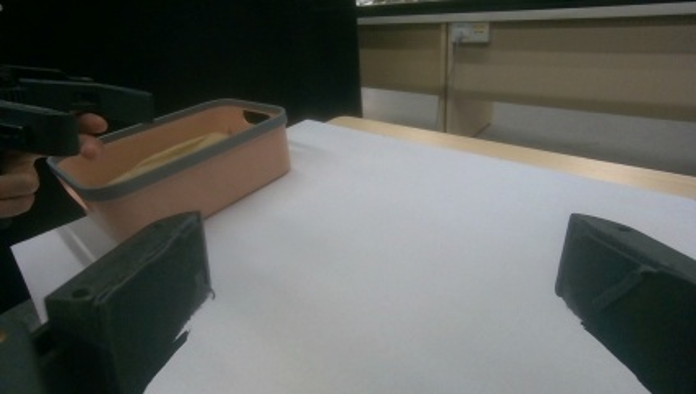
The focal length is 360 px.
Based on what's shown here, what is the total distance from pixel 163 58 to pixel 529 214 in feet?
3.227

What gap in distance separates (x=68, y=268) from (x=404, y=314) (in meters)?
0.367

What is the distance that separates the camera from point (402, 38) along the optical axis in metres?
1.833

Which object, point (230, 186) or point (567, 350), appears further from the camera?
point (230, 186)

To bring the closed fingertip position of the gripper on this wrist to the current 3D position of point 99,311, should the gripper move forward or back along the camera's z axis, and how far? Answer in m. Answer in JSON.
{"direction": "back", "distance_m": 0.061}

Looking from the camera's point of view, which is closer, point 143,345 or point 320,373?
point 143,345

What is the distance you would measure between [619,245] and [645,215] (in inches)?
15.05

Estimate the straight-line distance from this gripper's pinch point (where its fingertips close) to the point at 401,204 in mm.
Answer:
320

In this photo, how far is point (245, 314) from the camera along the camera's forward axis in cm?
30.6

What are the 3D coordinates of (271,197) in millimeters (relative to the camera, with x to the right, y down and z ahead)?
(-100, 1, 474)

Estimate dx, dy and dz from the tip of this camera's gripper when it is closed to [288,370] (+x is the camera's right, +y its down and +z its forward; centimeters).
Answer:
(-5.2, 11.8, 14.4)

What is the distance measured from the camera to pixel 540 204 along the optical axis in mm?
396

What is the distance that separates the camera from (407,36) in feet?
5.947

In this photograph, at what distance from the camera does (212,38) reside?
3.415ft

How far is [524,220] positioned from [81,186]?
45.3 centimetres

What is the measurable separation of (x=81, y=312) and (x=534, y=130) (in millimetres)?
2504

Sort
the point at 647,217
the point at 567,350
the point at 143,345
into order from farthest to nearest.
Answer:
the point at 647,217
the point at 567,350
the point at 143,345

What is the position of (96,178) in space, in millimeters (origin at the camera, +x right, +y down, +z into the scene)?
(-350, -26, 493)

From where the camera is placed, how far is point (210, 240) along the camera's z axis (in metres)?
0.406

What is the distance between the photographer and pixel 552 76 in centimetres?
151.8

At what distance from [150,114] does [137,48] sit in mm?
794

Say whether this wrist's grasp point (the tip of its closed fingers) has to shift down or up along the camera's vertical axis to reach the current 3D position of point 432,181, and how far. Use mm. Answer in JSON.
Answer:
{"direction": "up", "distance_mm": 27}

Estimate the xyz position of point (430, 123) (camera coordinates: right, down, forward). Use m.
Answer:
(0.572, -0.500, 2.446)

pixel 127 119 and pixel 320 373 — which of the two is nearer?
pixel 320 373

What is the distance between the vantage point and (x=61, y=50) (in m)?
0.793

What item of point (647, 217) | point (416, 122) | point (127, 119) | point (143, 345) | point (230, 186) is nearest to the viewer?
point (143, 345)

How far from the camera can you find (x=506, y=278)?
30.8 centimetres
